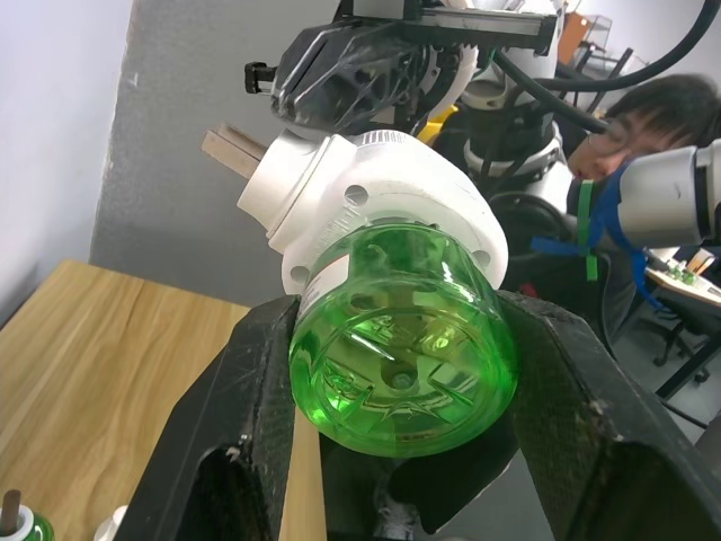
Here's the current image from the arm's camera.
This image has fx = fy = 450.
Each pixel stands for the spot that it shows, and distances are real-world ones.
What is the direct line distance between the point at <23, 462> and the point at <133, 203>?
About 47.6 centimeters

Depth reading at the point at <23, 462>?
About 30.6 centimeters

What is the Euclidean distance between the point at <380, 229> and the point at <96, 318>?
About 44.3 centimeters

Range to the point at <133, 203>?
About 70.0 centimeters

